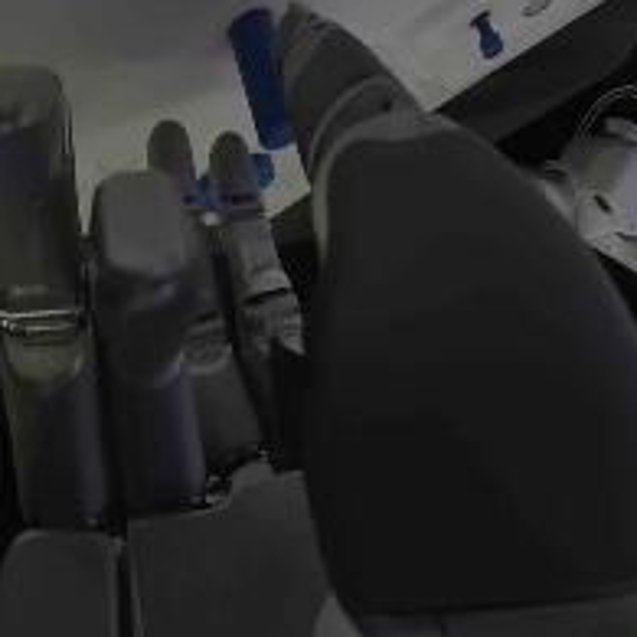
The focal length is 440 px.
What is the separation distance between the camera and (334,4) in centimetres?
15.5

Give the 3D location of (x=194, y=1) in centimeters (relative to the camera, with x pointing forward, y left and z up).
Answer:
(11.3, 3.8, 7.3)

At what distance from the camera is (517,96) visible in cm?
45.0

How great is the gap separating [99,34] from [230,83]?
6.9 cm

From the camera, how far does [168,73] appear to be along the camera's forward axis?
0.140 m

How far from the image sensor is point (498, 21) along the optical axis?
0.739 ft

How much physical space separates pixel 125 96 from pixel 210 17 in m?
0.040

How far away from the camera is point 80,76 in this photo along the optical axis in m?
0.117

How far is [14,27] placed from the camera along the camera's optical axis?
8.6 centimetres

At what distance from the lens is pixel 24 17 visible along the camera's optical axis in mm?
85

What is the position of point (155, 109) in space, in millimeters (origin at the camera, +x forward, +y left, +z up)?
(157, 65, 63)

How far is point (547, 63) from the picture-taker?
1.225 feet

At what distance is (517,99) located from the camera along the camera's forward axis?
46.0cm

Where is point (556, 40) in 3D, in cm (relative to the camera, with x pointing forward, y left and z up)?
(32.5, -21.6, 19.3)
